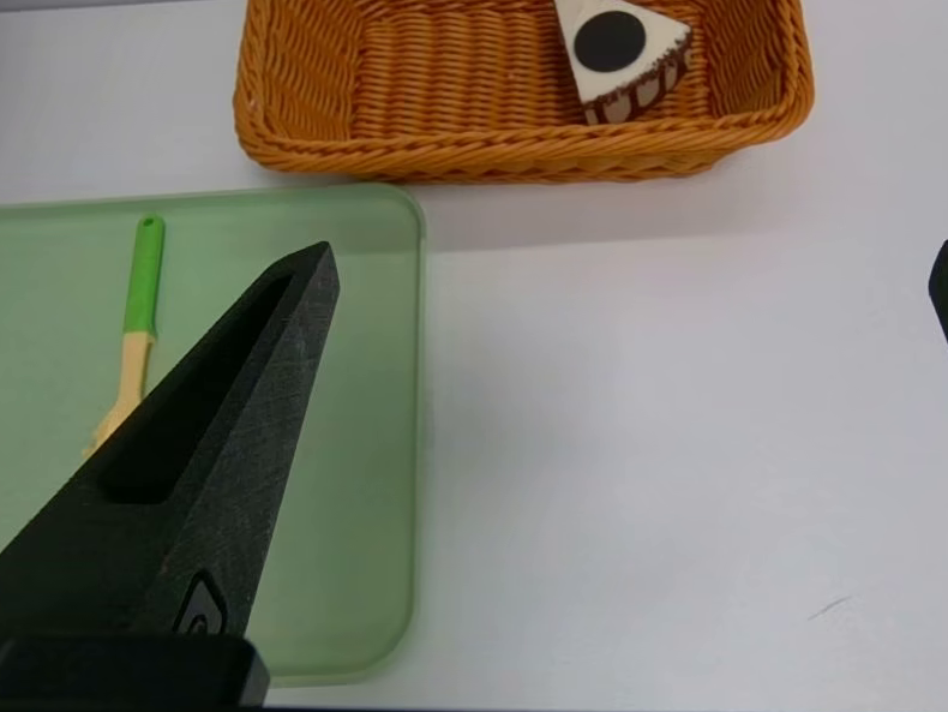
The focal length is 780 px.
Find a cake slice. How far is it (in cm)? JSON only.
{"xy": [624, 41], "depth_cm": 43.3}
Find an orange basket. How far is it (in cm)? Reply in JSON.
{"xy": [406, 83], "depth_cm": 49.5}
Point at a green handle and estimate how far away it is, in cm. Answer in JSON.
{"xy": [150, 227], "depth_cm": 45.8}
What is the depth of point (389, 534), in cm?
39.5
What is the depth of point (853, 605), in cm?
37.6
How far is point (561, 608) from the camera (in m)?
0.380
